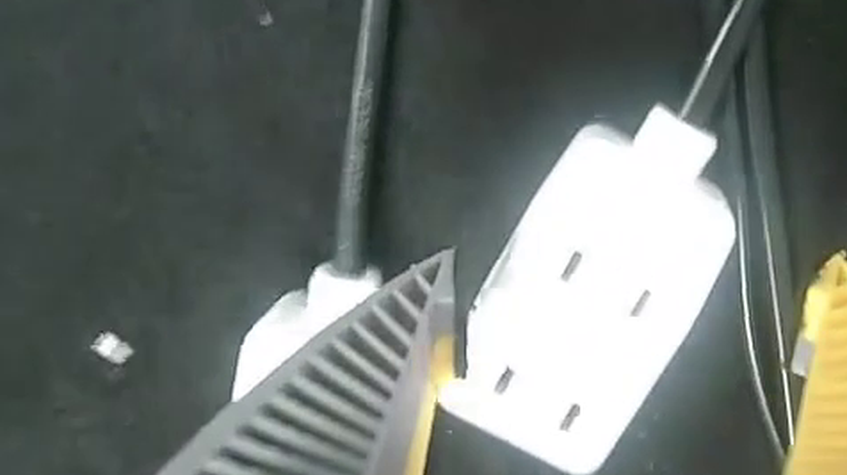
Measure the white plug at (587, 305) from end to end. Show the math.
Actual size ≈ 5.4 cm
Edge pixels: (510, 441), (690, 126)
Apparent size = √((690 − 510)² + (441 − 126)²) = 363 px
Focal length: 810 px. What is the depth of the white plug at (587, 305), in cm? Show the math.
Distance = focal length × actual size / apparent size = 810 × 5.4 / 363 = 12.0 cm
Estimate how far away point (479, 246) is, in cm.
13.5
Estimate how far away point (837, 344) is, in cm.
10.6
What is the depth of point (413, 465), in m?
0.10
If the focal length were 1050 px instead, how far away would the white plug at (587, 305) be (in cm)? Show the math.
Distance = focal length × actual size / apparent size = 1050 × 5.4 / 363 = 15.6 cm
